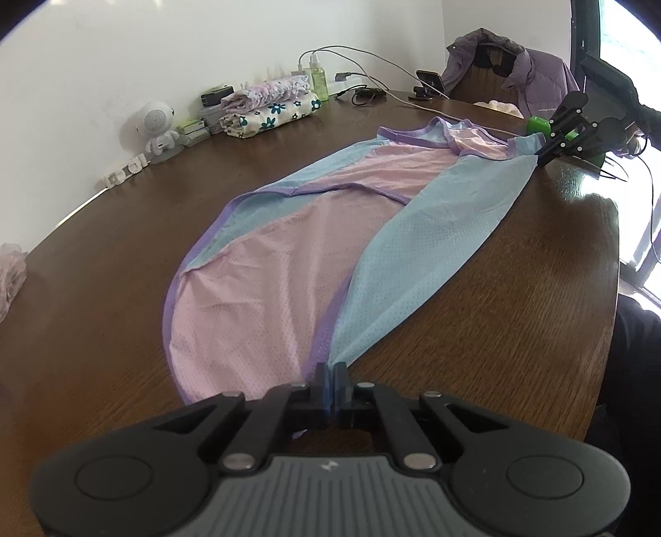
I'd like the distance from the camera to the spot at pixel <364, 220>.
266 millimetres, roughly.
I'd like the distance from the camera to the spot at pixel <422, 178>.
307 millimetres, roughly.
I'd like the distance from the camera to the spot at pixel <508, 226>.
242 millimetres, roughly.
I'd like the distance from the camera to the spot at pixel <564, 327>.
168 millimetres, roughly.
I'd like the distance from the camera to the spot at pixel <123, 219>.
370 millimetres, roughly.
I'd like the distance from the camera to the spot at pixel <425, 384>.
162 millimetres, roughly.
